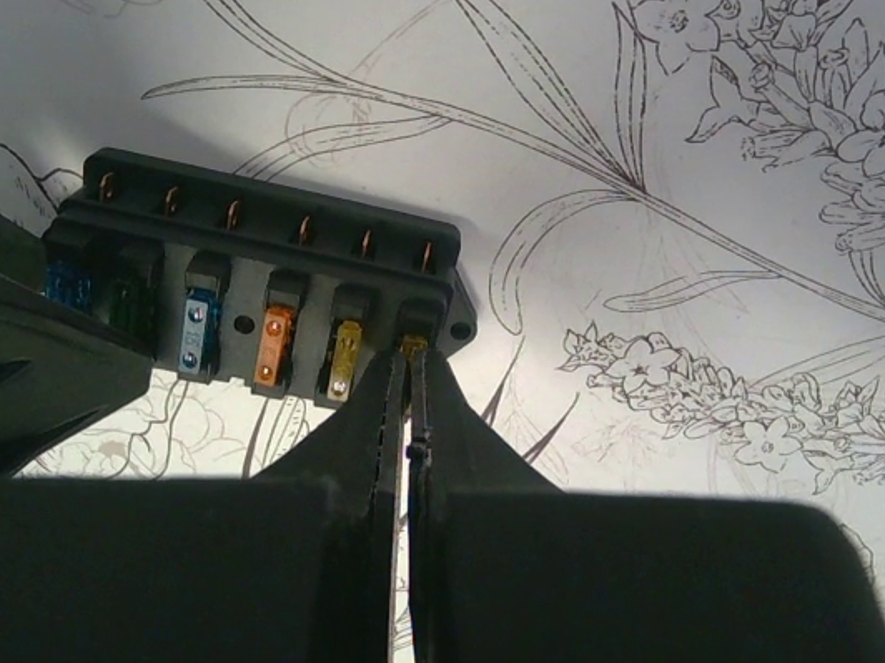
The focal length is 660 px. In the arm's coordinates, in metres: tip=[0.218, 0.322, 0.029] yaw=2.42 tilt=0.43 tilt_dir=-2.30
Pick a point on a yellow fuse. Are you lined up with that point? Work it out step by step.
Yellow fuse: at (348, 336)
Going straight down, the gripper lands at: (391, 335)
Gap right in the picture ≈ -0.010 m
Gap up in the picture ≈ 0.003 m
Picture right, in the arm's axes = (cos(yaw), sin(yaw)) = (cos(2.42), sin(2.42)) = (-0.751, 0.661)
Picture up, in the arm's axes = (-sin(yaw), cos(yaw)) = (-0.661, -0.751)
Move = gap right · picture right + gap up · picture up = -0.010 · (-0.751, 0.661) + 0.003 · (-0.661, -0.751) = (0.006, -0.009) m
New position = tip + move = (0.218, 0.322) + (0.006, -0.009) = (0.224, 0.313) m
Length of the move = √(0.006² + (-0.009)²) = 0.011 m
Lined up (within 0.02 m)? 0.011 < 0.02, so yes
